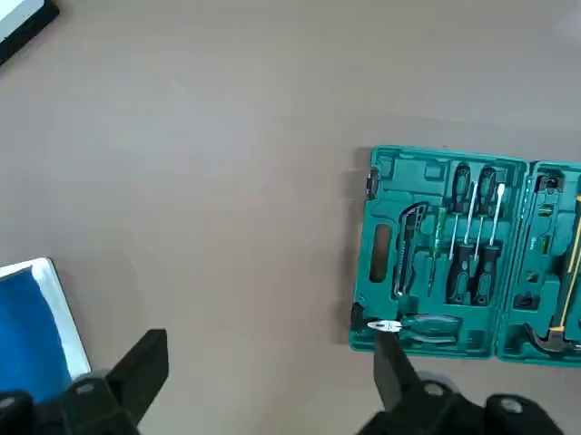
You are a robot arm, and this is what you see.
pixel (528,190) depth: 56.9 cm.
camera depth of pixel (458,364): 65.4 cm.
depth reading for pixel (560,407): 66.5 cm.
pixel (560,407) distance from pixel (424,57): 69.4 cm.
